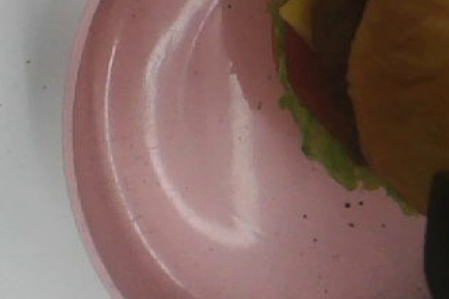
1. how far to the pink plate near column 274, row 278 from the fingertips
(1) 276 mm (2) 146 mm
(2) 146 mm
